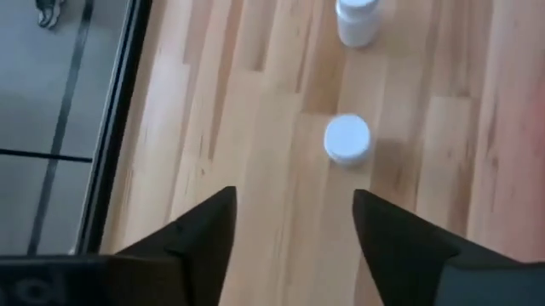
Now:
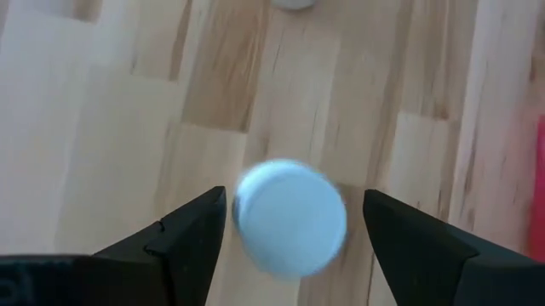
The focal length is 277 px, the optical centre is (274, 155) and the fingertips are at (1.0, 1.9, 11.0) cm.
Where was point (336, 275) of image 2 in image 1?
[393, 191]
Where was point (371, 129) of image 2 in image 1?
[411, 107]
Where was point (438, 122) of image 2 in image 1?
[462, 100]
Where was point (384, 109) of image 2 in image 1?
[420, 95]
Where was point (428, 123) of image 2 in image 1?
[454, 101]
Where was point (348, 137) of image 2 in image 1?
[396, 112]
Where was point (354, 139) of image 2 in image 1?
[400, 113]
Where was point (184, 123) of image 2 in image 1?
[302, 113]
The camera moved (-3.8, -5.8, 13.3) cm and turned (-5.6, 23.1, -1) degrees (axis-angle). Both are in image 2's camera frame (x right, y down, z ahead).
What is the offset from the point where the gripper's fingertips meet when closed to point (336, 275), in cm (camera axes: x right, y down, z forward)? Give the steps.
In image 1: (393, 191)
Lens distortion: small
Without the rotation = (393, 191) rotated by (5.6, -23.1, 1) degrees = (274, 163)
Parallax in y = 163 - 275 = -112 px
Pixels from centre = 163 - 155 = 8 px
Depth = (focal length × move down - pixels from centre × move ahead) / parallax = (277 × (-5.8) - 8 × 13.3) / (-112) = (-1606.6 - 106.4) / (-112) = -1713 / (-112) = 15.3 cm
Right of the camera = (x - centre x) × depth / focal length = (336 - 274) × 15.3 / 277 = 3.4 cm
Down from the camera = (y - centre y) × depth / focal length = (275 - 155) × 15.3 / 277 = 6.6 cm
From the fingertips = (right, down, depth) - fingertips = (3.4, 6.6, 15.3) - (1.0, 1.9, 11.0) = (2.4, 4.7, 4.3) cm
Between the fingers? no
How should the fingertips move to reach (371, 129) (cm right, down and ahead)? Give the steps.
In image 1: (411, 107)
Lens distortion: small
Without the rotation = (411, 107) rotated by (5.6, -23.1, 1) degrees = (292, 86)
Parallax in x = 292 - 371 = -79 px
Pixels from centre = 292 - 274 = 18 px
Depth = (focal length × move right - pixels from centre × move ahead) / parallax = (277 × (-3.8) - 18 × 13.3) / (-79) = (-1052.6 - 239.4) / (-79) = -1292 / (-79) = 16.4 cm
Right of the camera = (x - centre x) × depth / focal length = (371 - 274) × 16.4 / 277 = 5.7 cm
Down from the camera = (y - centre y) × depth / focal length = (129 - 155) × 16.4 / 277 = -1.5 cm
From the fingertips = (right, down, depth) - fingertips = (5.7, -1.5, 16.4) - (1.0, 1.9, 11.0) = (4.7, -3.4, 5.4) cm
Between the fingers? no
